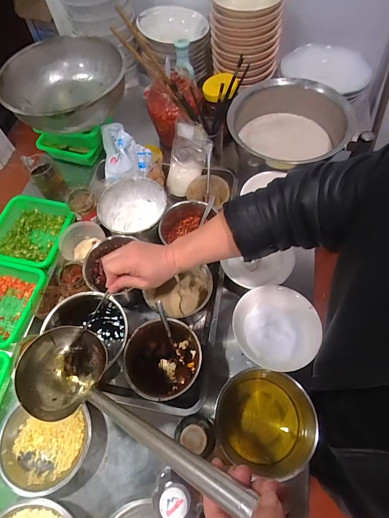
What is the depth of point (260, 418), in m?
0.453
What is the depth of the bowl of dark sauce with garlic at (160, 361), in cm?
58.1
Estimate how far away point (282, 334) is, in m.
0.529
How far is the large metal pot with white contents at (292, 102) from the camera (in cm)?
75.8
